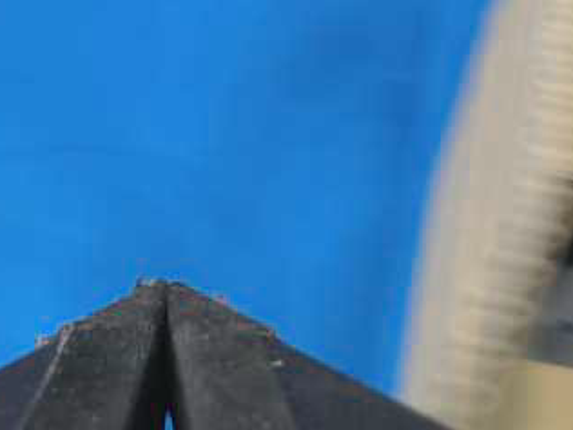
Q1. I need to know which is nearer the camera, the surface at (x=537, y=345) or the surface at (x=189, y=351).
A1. surface at (x=189, y=351)

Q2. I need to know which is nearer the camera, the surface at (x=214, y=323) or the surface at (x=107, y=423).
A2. surface at (x=107, y=423)

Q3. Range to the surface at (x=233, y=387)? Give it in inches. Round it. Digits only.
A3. 5

